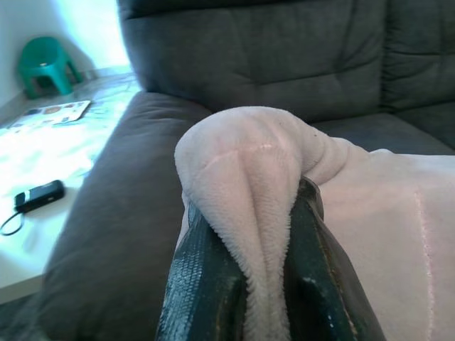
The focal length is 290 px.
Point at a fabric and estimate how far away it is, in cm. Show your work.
Position in the image: (302, 57)
Endpoints: (131, 60), (380, 60)
Size in pixels = 380 - 131 = 249 px
Real size ≈ 69.9 cm
Depth = focal length · real size / size in pixels = 290 · 69.9 / 249 = 81.4 cm
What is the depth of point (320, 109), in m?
0.803
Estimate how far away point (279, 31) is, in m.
0.752
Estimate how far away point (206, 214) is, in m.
0.061
